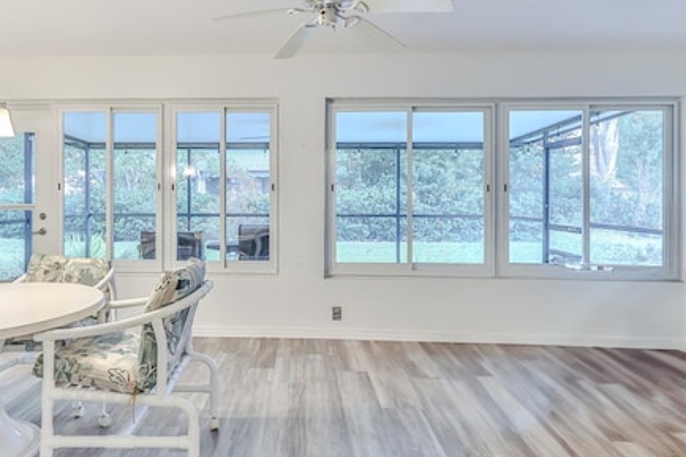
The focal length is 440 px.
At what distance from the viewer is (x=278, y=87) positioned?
3.67 m

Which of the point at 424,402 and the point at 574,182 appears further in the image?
the point at 574,182

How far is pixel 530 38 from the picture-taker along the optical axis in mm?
3355

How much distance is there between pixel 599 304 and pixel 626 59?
202 centimetres

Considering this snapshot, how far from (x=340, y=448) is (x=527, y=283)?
2274 mm

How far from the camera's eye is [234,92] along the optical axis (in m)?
3.67

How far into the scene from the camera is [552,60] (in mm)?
3599

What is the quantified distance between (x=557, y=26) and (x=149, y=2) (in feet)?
9.57

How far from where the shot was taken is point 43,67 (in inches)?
142

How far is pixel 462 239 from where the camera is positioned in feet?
12.7

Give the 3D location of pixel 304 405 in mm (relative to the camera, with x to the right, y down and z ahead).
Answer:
(-230, 1017, 2679)

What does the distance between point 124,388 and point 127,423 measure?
27.6 inches

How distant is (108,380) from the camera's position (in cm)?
189

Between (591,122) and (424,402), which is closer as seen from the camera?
(424,402)

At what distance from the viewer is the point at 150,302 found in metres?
1.91

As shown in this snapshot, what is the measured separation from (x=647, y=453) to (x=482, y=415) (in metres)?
0.76

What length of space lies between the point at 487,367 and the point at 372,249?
1.28 metres

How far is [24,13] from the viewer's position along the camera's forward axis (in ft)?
9.66

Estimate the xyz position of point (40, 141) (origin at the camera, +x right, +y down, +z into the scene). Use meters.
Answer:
(-2.66, -0.77, 3.75)

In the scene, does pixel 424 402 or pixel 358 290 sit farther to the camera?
pixel 358 290

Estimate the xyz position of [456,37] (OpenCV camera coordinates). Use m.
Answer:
(0.88, -1.49, 3.34)
